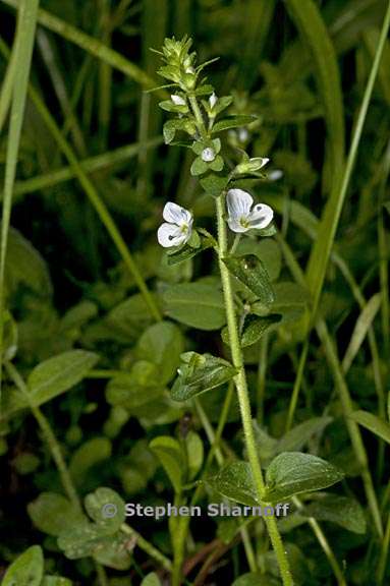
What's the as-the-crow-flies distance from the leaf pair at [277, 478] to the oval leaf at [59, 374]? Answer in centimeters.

That's roughly 7 cm.

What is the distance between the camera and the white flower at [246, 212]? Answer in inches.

9 in.

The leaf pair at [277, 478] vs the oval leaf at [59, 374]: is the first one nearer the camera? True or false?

True.

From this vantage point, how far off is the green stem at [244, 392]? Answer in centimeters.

About 24 cm.

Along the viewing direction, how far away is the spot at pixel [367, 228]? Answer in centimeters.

That's 38 cm.

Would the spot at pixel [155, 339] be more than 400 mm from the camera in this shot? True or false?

False.

